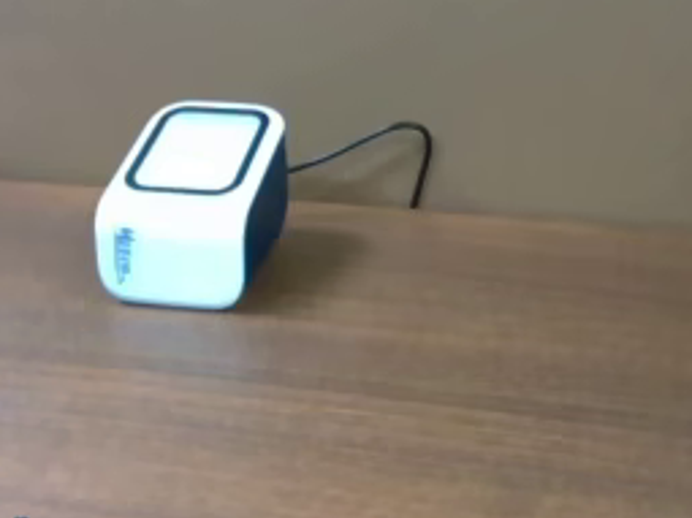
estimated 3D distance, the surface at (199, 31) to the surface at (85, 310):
21.8cm.
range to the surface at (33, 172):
72.1cm.
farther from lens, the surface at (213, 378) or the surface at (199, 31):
The surface at (199, 31).
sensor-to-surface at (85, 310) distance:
52.7cm.
